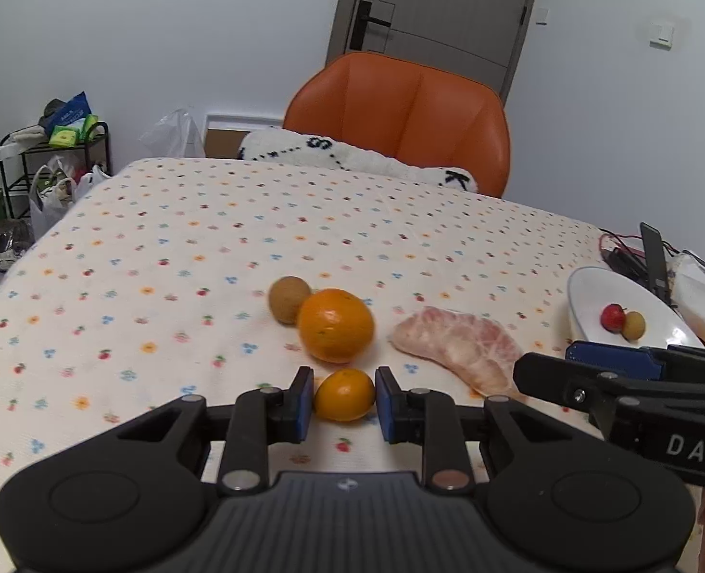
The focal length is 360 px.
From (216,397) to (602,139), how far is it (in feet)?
4.42

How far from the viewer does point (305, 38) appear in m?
1.25

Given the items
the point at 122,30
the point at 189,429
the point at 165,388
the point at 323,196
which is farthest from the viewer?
the point at 122,30

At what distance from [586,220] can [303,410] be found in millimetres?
1284

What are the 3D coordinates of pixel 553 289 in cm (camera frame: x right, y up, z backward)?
(18.7, -0.3, -29.8)

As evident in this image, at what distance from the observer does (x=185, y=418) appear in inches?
3.29

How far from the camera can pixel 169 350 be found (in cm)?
16.7

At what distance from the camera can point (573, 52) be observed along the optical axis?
998mm

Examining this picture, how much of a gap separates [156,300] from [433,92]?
2.346ft

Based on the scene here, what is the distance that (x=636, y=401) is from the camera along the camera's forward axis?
76 mm

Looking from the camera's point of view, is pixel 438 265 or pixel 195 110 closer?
pixel 438 265

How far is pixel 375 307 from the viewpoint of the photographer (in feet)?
0.76

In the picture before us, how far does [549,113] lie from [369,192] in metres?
1.31

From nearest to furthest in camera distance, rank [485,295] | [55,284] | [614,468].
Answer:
1. [614,468]
2. [55,284]
3. [485,295]

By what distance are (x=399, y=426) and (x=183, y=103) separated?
1.69 meters

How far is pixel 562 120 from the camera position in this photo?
44.58 inches

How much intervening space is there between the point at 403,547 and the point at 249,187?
34.4 centimetres

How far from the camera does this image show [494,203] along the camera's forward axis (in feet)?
1.49

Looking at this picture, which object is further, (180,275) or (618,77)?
(618,77)

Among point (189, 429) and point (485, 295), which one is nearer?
point (189, 429)

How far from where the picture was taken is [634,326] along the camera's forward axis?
24.1 cm

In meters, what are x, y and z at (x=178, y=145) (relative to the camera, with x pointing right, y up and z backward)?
(-0.696, 0.569, -1.235)

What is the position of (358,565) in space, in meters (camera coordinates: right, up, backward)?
(0.001, -0.040, -0.040)
